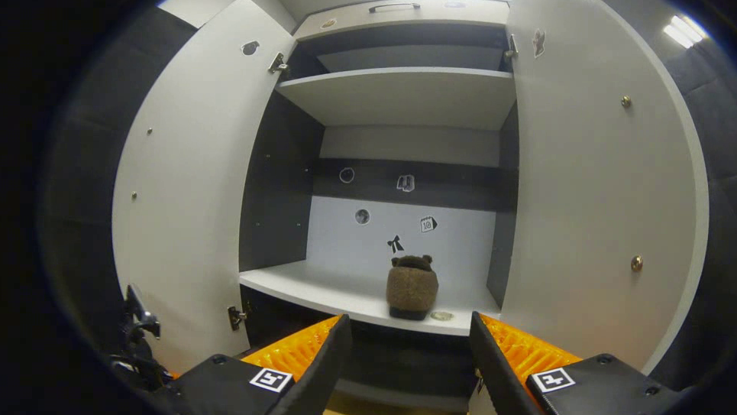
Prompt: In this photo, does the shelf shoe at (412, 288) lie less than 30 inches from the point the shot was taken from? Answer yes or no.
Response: Yes.

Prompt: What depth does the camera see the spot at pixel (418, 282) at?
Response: The spot at pixel (418, 282) sits about 12.8 inches away.

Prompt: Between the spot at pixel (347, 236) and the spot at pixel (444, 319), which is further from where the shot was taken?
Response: The spot at pixel (347, 236) is further away.

